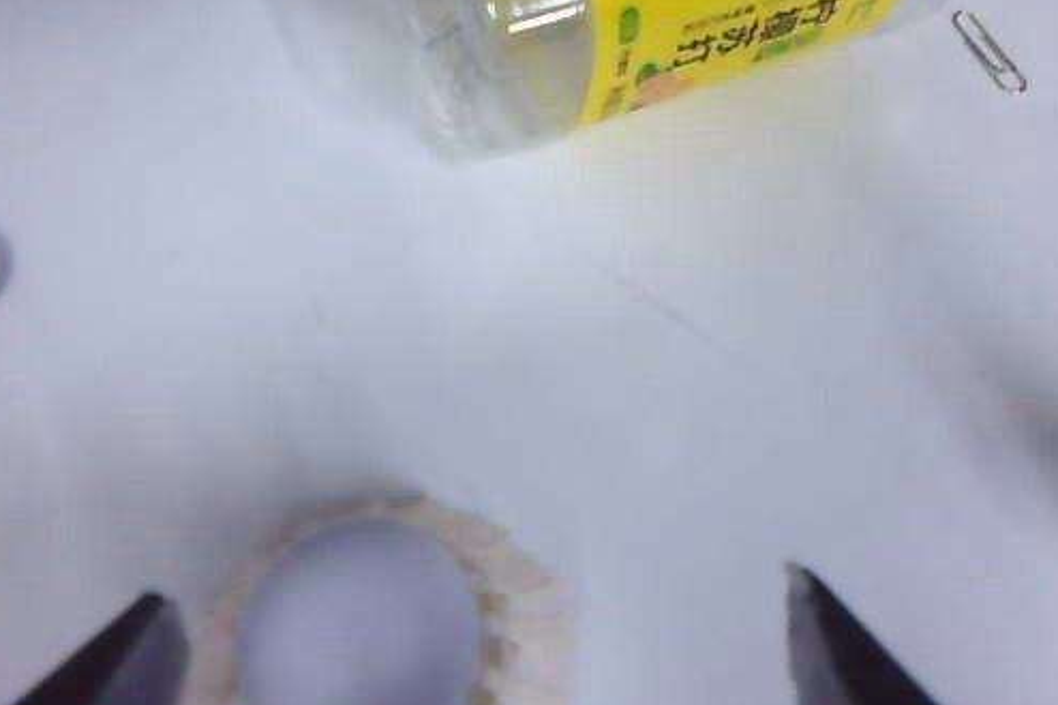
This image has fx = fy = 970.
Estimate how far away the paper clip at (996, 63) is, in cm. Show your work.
Actual size ~ 2.8 cm
Endpoints: (954, 13), (1021, 94)
Apparent size = sqrt((1021 - 954)**2 + (94 - 13)**2) = 105 px
Depth = focal length * actual size / apparent size = 970 * 2.8 / 105 = 25.9 cm
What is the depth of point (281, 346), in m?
0.196
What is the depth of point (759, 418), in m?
0.203
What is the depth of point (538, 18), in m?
0.185
